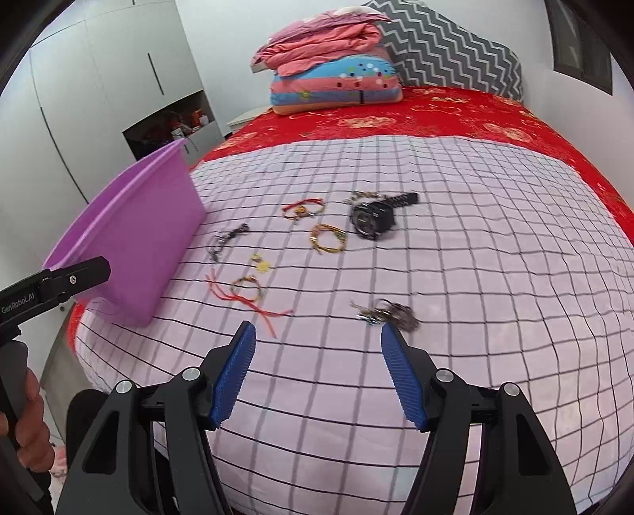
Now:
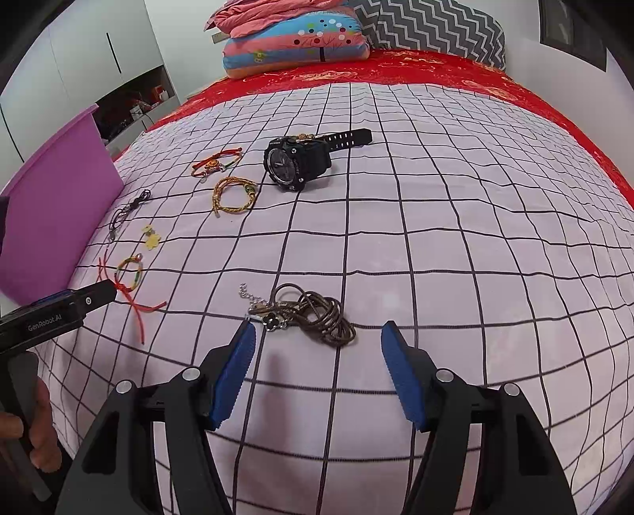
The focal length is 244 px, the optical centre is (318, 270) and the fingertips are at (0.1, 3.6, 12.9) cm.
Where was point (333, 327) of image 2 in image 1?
[409, 321]
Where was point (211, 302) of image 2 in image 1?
[330, 310]
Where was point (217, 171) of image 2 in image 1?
[307, 216]
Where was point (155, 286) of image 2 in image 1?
[278, 299]
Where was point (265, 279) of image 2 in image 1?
[364, 296]
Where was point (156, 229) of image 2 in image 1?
[263, 257]
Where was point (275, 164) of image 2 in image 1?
[360, 220]
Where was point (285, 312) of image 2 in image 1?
[381, 314]
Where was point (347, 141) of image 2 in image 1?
[402, 201]
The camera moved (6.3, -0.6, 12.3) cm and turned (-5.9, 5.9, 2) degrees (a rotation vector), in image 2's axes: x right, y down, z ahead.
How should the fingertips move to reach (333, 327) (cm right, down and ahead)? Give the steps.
In image 1: (409, 321)
Lens distortion: too large to triangulate
Depth by eye ≈ 13.2 cm
Right of the camera = (x - centre x) × depth / focal length = (333 - 318) × 13.2 / 244 = 0.8 cm
Down from the camera = (y - centre y) × depth / focal length = (327 - 270) × 13.2 / 244 = 3.1 cm
Offset = (right, down, depth) - fingertips = (0.8, 3.1, 13.2) - (0.1, 3.6, 12.9) = (0.7, -0.5, 0.3) cm
Between the fingers? yes
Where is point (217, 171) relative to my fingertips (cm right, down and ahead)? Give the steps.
In image 1: (307, 216)
Lens distortion: too large to triangulate
Depth by eye ≈ 27.6 cm
Right of the camera ≈ -13.0 cm
Down from the camera ≈ -12.7 cm
Offset = (right, down, depth) - fingertips = (-13.0, -12.7, 27.6) - (0.1, 3.6, 12.9) = (-13.1, -16.3, 14.7) cm
Between the fingers? no
